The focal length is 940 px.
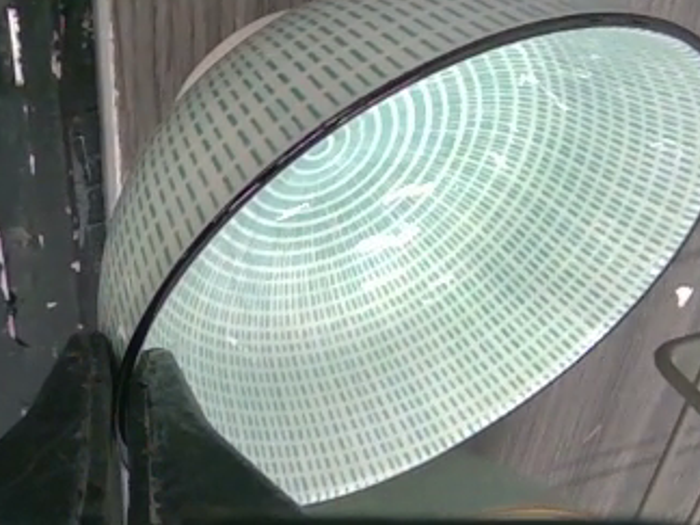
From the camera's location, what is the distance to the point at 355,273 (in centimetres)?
19.2

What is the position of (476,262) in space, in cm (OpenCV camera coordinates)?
(2.4, 0.0, 19.7)

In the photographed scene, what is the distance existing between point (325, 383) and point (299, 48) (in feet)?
0.27

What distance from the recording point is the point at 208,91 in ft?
0.43

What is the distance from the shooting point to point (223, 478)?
0.09 metres

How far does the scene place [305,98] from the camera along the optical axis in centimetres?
12.1

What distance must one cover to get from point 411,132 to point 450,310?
0.132 feet

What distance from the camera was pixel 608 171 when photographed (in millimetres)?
182

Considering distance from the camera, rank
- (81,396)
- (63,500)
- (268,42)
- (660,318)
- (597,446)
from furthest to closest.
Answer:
(597,446)
(660,318)
(268,42)
(81,396)
(63,500)

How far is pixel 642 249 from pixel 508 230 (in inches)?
0.94

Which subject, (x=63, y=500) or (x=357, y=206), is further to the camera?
(x=357, y=206)

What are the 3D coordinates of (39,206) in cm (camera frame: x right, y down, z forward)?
(-7.1, -1.3, 20.8)

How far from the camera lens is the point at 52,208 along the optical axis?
21.0cm

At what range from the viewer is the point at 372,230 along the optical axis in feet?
0.62

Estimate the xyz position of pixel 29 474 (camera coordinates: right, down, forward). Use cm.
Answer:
(-3.0, 2.0, 8.5)

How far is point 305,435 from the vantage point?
0.19 metres

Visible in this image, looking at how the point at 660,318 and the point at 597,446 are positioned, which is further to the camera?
the point at 597,446

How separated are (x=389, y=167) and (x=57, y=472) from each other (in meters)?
0.11

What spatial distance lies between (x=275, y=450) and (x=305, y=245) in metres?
0.04

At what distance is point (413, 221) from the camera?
193mm

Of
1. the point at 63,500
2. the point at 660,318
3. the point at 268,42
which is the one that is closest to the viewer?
the point at 63,500

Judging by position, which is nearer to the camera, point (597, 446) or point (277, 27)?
point (277, 27)

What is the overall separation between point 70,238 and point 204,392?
6.7 cm
